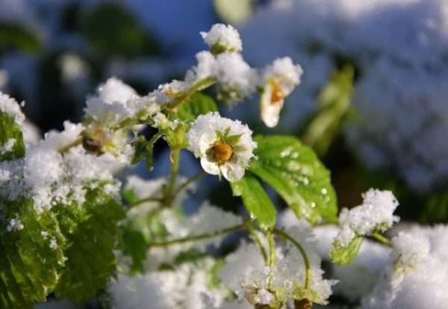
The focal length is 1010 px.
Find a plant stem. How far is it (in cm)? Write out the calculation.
Position in the image: (201, 236)
Endpoints: (150, 247), (247, 225)
Size in pixels = √((247 − 150)² + (247 − 225)²) = 99 px
Actual size ≈ 2.9 cm
Depth = focal length × actual size ÷ size in pixels = 1010 × 2.9 ÷ 99 = 29.6 cm
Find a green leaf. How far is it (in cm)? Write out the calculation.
Position in the image: (89, 245)
Endpoints: (78, 301), (99, 188)
Size in pixels = √((99 − 78)² + (301 − 188)²) = 115 px
Actual size ≈ 3.1 cm
Depth = focal length × actual size ÷ size in pixels = 1010 × 3.1 ÷ 115 = 27.2 cm
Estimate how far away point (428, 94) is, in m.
0.378
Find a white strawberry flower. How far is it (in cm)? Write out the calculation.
Position in the image: (222, 145)
Endpoints: (196, 120), (245, 167)
Size in pixels = √((245 − 196)² + (167 − 120)²) = 68 px
Actual size ≈ 1.7 cm
Depth = focal length × actual size ÷ size in pixels = 1010 × 1.7 ÷ 68 = 25.2 cm
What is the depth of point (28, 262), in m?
0.263
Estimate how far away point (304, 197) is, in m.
0.292
